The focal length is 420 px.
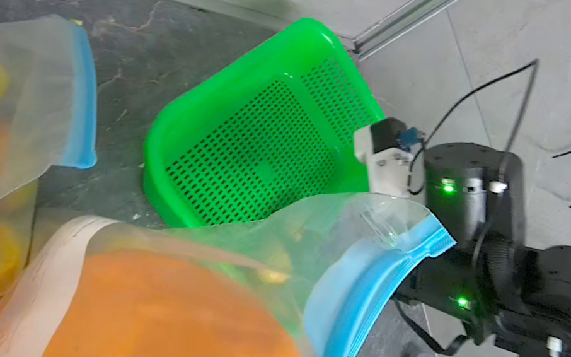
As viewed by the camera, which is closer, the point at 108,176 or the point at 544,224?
the point at 108,176

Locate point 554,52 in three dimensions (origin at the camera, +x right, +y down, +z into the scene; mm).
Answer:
(438, -193, 631)

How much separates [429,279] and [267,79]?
1.267ft

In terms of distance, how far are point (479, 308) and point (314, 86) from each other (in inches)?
17.37

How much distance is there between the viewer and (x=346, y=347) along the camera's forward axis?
0.302ft

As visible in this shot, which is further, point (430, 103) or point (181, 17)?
point (430, 103)

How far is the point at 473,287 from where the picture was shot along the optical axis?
29.5 cm

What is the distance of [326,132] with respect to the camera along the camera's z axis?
2.241 ft

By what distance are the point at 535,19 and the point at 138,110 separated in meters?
0.624

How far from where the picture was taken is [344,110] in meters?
0.663

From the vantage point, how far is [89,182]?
1.474ft

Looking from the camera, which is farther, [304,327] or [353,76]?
[353,76]

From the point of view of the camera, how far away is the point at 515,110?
684mm

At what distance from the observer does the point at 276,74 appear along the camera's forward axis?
63.4 cm

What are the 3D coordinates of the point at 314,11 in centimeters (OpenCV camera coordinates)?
(5.5, -27.9, 73.3)

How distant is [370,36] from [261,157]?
1.387 ft

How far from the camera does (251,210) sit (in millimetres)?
559
